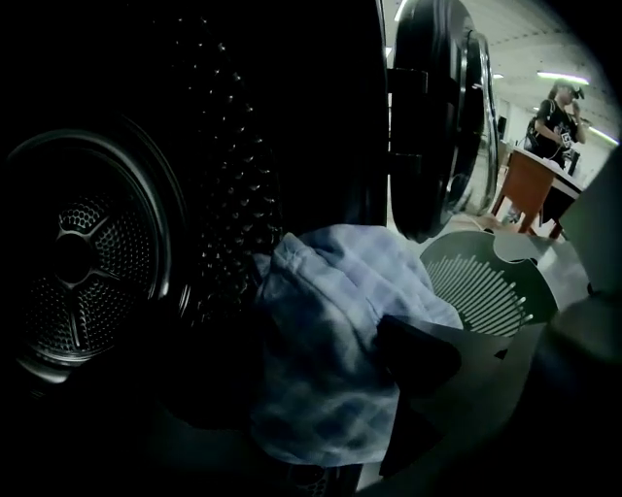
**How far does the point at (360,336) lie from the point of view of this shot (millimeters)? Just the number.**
94

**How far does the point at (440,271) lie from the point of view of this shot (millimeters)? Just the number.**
270

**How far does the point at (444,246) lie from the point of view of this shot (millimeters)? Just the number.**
221

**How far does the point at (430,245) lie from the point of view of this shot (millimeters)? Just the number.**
202

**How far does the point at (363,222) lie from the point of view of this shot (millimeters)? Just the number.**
130

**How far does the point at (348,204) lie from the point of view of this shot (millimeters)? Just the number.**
113

